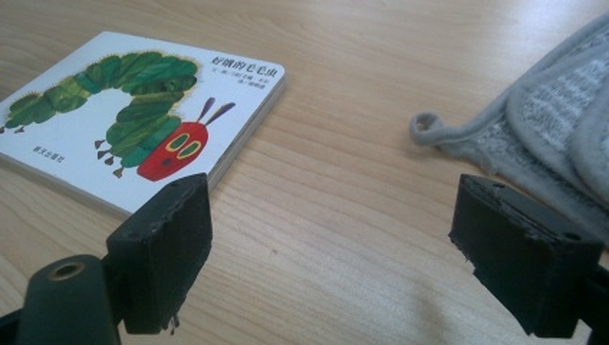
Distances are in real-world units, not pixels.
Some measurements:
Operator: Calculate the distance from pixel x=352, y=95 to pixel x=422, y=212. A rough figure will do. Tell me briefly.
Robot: They're about 89 millimeters apart.
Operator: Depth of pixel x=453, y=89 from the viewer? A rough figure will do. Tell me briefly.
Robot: About 189 millimeters.
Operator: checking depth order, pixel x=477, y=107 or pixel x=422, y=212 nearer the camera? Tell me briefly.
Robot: Pixel x=422, y=212 is closer to the camera.
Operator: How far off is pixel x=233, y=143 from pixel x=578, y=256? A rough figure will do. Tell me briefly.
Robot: That's roughly 149 millimeters.
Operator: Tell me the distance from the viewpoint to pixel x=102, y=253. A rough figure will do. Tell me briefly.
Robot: It's 148 millimeters away.
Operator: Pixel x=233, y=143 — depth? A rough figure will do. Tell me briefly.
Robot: 173 millimeters or so.
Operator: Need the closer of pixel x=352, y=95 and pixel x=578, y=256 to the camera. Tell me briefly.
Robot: Pixel x=578, y=256 is closest.
